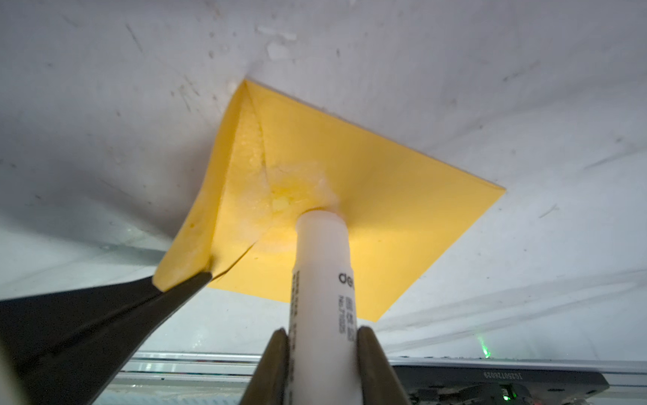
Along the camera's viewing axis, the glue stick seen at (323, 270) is 0.094 m out.
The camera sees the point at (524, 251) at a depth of 0.131 m.
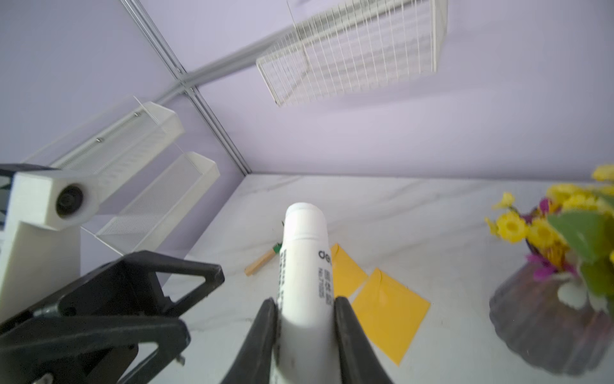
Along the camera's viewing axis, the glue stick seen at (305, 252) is 0.093 m out.
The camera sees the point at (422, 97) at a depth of 0.454 m.
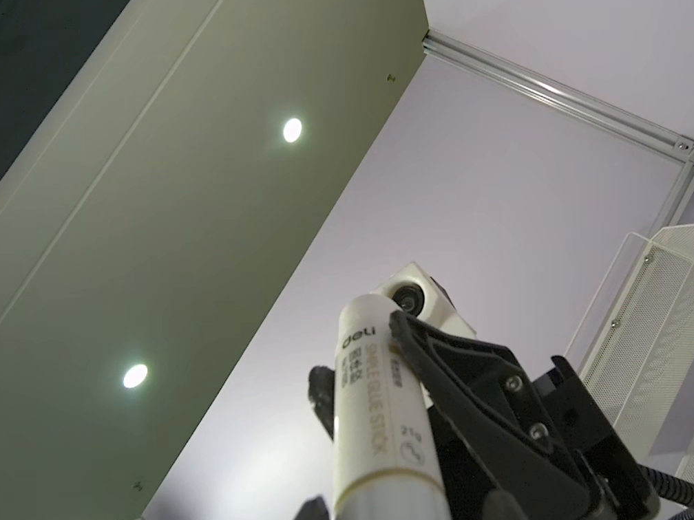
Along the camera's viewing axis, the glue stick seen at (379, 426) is 0.106 m out.
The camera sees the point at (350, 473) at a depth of 0.098 m.
